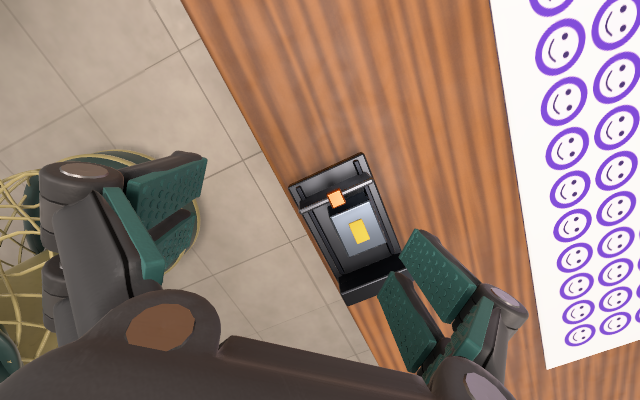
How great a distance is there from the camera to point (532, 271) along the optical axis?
0.35m

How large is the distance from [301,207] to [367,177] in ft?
0.26

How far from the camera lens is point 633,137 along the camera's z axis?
28.6cm

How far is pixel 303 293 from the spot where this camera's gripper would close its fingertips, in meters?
1.25

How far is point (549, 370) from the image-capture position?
437 millimetres

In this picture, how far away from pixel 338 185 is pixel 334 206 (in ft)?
0.11

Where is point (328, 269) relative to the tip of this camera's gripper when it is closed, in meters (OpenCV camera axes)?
(0.022, 0.081, 0.210)

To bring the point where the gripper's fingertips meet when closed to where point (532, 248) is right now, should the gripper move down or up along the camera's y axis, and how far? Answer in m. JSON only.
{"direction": "down", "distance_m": 0.050}

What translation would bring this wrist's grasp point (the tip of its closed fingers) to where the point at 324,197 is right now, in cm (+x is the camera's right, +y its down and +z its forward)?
(1.4, -2.3, 12.4)

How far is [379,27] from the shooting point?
0.24m

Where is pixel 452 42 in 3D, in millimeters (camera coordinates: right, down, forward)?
(140, -166, 244)

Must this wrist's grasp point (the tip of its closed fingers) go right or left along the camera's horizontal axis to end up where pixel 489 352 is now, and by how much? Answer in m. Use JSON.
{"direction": "right", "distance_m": 0.050}

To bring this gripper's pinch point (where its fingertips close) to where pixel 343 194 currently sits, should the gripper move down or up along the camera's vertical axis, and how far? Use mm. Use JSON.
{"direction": "up", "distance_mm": 26}

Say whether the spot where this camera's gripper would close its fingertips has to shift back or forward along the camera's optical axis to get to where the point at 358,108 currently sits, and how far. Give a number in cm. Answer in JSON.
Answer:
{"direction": "forward", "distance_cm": 13.5}

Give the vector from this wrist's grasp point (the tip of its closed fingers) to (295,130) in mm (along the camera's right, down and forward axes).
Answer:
(-19, -100, 140)

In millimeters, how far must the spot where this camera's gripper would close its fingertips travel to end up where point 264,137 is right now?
178

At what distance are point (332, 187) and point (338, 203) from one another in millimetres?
34

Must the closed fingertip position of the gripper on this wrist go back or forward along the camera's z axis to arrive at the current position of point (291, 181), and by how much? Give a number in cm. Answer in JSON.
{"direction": "forward", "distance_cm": 16.1}

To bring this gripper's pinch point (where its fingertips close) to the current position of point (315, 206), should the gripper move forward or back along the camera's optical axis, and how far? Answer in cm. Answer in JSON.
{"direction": "forward", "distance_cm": 12.2}

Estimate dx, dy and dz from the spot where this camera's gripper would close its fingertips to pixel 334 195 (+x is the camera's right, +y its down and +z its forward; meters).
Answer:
(0.024, -0.025, 0.110)
